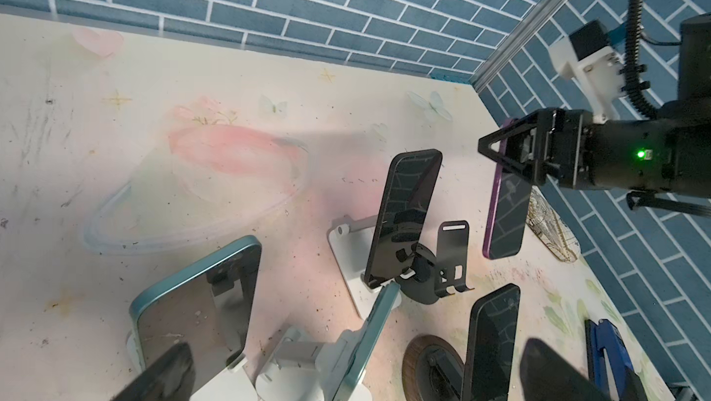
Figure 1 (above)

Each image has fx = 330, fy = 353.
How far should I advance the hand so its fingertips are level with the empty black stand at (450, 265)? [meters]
about 0.254 m
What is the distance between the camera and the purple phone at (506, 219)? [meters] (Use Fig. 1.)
about 0.333 m
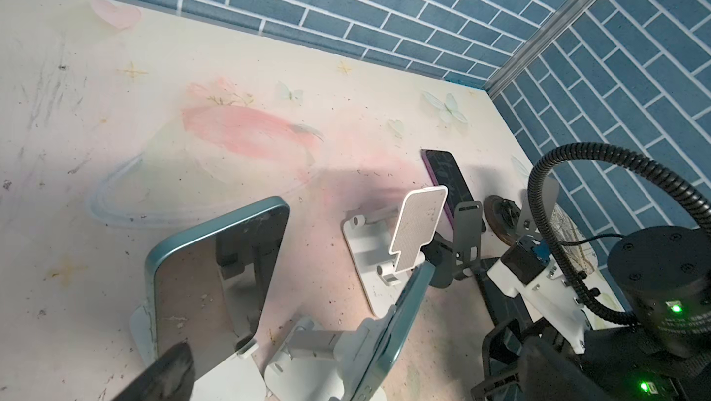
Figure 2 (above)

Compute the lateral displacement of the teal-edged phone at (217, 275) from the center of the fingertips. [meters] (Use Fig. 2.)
0.069 m to the left
